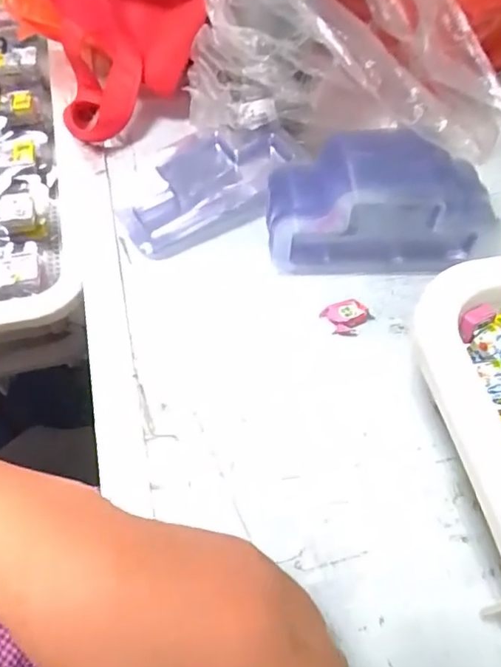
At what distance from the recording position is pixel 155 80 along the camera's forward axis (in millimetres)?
446

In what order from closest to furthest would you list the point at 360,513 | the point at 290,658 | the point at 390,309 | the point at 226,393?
1. the point at 290,658
2. the point at 360,513
3. the point at 226,393
4. the point at 390,309

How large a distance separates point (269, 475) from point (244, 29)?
0.900ft

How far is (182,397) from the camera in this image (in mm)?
316

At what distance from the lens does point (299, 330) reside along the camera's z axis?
347mm

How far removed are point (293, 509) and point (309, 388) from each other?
0.072m

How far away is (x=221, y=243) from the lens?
386 millimetres

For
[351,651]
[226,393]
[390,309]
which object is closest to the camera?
[351,651]

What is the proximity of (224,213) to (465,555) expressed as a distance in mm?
256

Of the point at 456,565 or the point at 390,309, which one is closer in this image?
the point at 456,565

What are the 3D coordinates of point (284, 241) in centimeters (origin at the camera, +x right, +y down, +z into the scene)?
(2.2, -5.9, 34.8)

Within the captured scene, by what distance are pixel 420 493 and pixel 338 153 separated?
19.9 cm

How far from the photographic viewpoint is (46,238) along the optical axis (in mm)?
483

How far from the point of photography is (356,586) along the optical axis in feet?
0.863

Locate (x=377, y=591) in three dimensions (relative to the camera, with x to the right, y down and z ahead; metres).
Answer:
(0.061, 0.124, 0.262)

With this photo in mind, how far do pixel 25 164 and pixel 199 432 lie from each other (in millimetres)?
323

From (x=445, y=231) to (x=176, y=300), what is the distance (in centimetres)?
17.7

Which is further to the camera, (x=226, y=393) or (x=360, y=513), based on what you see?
(x=226, y=393)

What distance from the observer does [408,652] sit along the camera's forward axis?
25.0cm

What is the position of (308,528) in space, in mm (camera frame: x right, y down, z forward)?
(30, 99, 277)

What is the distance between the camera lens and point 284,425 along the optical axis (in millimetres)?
310

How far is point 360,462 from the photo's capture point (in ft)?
0.970

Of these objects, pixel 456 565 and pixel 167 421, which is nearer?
pixel 456 565
